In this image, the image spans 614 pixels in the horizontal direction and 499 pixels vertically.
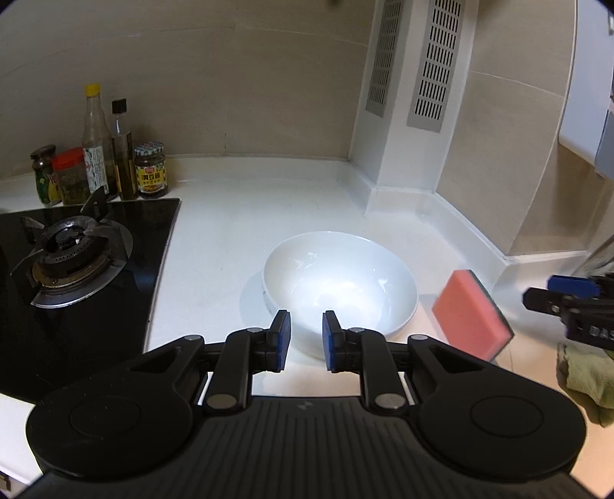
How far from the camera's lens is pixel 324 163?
0.610m

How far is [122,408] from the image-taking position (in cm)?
5.0

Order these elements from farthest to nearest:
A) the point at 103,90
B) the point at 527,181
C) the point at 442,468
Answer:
the point at 103,90, the point at 527,181, the point at 442,468

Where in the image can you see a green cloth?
[587, 376]

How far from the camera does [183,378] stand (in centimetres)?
6.9

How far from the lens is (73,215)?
38.6 centimetres

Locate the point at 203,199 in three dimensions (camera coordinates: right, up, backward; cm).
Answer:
(-20.1, 10.9, -50.3)

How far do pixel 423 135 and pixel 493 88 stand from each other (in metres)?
0.174

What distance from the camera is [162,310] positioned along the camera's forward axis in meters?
0.293

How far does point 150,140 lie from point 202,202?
194mm

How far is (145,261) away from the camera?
0.343 metres

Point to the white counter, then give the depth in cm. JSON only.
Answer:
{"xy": [238, 238], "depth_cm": 42.4}

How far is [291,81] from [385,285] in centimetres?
44.2

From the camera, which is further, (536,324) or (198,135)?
(198,135)

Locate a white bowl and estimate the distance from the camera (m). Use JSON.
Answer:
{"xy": [340, 286], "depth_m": 0.347}

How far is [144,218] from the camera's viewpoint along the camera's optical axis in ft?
1.378

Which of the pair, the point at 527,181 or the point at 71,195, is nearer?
the point at 527,181

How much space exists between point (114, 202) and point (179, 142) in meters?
0.180

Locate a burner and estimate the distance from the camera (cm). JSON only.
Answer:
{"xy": [73, 261], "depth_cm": 27.3}

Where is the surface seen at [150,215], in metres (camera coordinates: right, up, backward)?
(-0.274, 0.071, -0.429)

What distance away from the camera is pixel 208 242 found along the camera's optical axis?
0.406 meters
